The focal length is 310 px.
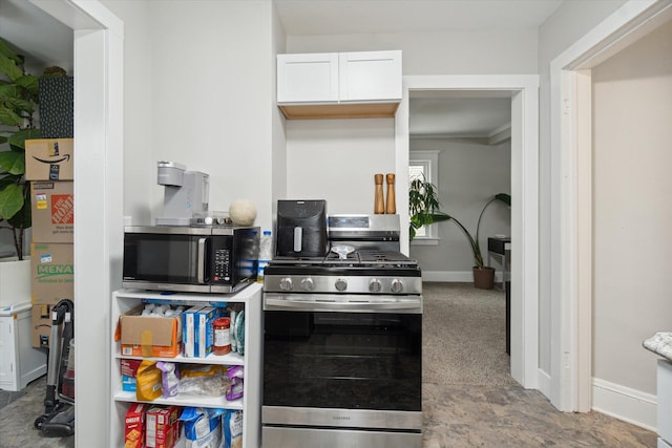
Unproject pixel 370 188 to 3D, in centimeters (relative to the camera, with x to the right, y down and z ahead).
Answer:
(25, -27, 230)

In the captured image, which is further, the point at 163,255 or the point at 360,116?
the point at 360,116

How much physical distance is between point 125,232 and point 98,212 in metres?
0.23

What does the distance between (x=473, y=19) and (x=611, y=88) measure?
39.1 inches

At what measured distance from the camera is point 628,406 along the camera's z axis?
1859 millimetres

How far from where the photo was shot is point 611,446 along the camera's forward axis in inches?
64.9

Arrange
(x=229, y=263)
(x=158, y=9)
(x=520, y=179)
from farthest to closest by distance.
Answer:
(x=520, y=179)
(x=158, y=9)
(x=229, y=263)

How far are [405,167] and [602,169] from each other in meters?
1.22

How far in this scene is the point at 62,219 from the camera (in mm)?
2162

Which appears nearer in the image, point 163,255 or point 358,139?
point 163,255

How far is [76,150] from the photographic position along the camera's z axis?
5.07 ft

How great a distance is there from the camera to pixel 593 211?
6.53 feet

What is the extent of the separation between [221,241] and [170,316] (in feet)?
1.50

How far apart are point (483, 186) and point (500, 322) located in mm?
2844

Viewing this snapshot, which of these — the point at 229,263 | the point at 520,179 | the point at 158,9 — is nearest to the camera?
the point at 229,263

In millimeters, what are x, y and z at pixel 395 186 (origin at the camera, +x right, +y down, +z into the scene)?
(429, -273, 2230)

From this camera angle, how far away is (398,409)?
1537 millimetres

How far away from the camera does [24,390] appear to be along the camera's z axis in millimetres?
2182

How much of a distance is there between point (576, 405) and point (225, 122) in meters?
2.82

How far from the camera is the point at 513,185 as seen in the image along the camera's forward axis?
2.40 m

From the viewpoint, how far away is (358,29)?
2.28m

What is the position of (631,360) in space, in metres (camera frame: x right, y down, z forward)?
(1.81, 0.83, 1.88)

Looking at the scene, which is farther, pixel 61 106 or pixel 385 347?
pixel 61 106
